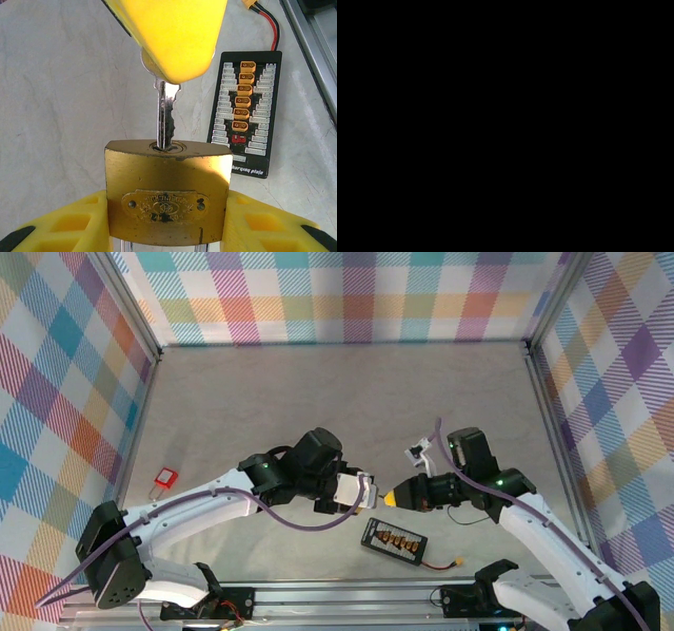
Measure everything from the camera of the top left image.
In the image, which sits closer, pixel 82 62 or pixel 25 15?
pixel 82 62

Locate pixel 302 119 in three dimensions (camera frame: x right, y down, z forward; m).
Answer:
(0.148, -0.008, 0.222)

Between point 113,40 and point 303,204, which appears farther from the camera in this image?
point 113,40

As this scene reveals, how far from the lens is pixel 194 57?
0.068m

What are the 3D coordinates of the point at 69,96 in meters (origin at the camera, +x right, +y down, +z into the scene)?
(-0.166, -0.053, 0.355)

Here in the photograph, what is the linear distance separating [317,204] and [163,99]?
0.213 meters

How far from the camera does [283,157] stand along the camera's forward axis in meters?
0.220

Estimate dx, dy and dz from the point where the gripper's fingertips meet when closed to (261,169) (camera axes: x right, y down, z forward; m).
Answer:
(0.097, 0.008, 0.116)

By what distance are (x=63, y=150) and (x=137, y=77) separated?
0.169 metres

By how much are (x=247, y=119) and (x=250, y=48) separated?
0.098 m

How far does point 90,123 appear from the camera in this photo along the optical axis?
0.325 m

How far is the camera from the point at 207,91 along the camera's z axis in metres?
0.268

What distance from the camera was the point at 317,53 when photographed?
231 millimetres

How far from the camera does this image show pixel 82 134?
1.071 ft

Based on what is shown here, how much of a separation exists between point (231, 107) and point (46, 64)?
1.178 ft

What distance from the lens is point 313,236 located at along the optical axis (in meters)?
0.056

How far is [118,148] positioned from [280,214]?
59mm

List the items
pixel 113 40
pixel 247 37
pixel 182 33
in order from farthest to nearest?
1. pixel 113 40
2. pixel 247 37
3. pixel 182 33

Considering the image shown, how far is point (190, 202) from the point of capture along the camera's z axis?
0.072 meters

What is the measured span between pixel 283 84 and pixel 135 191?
230mm

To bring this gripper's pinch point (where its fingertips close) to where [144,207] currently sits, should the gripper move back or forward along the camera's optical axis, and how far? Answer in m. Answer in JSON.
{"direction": "back", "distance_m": 0.018}

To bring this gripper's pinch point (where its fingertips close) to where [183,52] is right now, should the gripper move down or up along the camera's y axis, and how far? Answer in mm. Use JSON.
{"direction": "up", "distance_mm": 59}

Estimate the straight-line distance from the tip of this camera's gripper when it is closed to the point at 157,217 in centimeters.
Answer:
1.9

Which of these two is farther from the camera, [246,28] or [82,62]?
[82,62]

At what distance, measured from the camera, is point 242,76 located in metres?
0.231

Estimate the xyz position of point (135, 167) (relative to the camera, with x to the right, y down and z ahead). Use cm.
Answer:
(-1.1, 1.4, 7.2)

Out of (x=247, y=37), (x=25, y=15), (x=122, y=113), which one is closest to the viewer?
(x=247, y=37)
